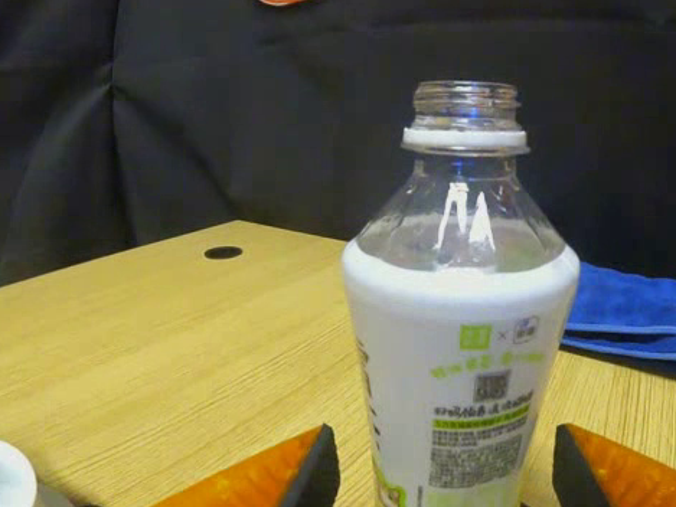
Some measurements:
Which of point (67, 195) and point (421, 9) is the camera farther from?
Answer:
Point (67, 195)
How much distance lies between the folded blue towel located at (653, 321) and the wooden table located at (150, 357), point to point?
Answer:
42.6 centimeters
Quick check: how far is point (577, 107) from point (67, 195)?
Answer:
92.6 centimeters
